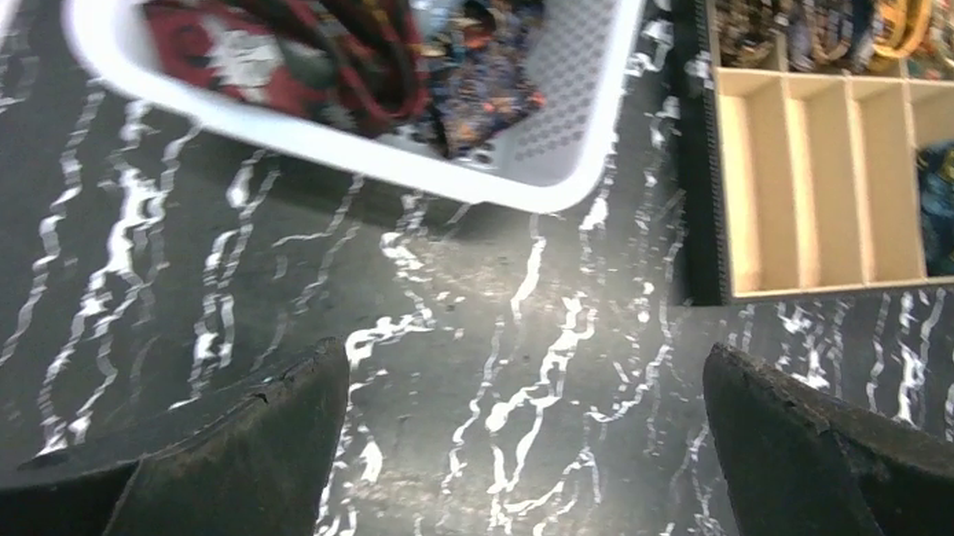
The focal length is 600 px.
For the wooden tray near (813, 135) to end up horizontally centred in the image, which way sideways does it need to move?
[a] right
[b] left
b
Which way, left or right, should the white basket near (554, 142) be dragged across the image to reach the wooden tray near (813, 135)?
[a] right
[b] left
a
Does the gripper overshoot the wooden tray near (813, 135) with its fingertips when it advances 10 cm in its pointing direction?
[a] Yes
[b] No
b
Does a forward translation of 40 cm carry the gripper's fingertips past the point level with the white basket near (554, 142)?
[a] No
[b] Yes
b
